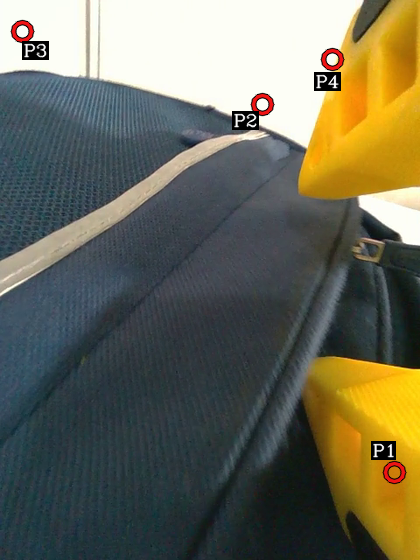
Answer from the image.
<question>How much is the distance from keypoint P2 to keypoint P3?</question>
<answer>39.8 cm</answer>
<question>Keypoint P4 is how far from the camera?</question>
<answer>55.6 cm</answer>
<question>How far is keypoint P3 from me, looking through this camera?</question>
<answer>51.0 cm</answer>
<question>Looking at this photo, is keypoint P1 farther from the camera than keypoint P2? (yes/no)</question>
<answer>no</answer>
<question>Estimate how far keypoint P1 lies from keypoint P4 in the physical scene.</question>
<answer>65.8 cm</answer>
